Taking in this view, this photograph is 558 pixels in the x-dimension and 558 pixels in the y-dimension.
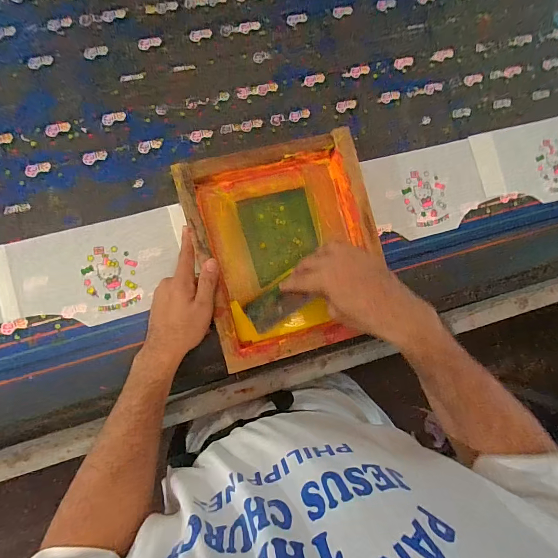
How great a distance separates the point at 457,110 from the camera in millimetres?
570

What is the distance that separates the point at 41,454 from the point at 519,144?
0.876m

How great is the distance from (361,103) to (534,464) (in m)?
0.523

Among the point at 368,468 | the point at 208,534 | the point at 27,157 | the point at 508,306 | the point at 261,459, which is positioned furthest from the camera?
the point at 508,306

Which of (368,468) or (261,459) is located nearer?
(368,468)

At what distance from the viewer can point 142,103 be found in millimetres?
503

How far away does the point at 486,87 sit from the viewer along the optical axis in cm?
58.7

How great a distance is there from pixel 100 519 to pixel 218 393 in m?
0.197

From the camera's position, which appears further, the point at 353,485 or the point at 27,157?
the point at 27,157

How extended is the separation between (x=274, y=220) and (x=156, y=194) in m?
0.176

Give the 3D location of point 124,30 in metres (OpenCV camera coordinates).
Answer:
(-0.233, -0.374, 0.511)

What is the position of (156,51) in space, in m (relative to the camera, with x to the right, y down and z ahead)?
(-0.185, -0.343, 0.512)

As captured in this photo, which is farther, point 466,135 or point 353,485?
point 466,135

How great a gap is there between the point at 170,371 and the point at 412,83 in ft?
1.910

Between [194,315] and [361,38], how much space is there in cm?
52.3

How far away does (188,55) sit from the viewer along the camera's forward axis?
1.692ft

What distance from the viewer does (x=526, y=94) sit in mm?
594

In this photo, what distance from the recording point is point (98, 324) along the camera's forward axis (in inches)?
18.45

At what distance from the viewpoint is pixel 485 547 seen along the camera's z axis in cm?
20.8

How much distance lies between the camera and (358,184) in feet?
1.562

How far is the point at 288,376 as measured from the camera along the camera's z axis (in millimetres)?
506

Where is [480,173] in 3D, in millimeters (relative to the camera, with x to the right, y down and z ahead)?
(335, -175, 564)

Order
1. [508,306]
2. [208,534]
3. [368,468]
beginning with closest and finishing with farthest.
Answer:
1. [208,534]
2. [368,468]
3. [508,306]
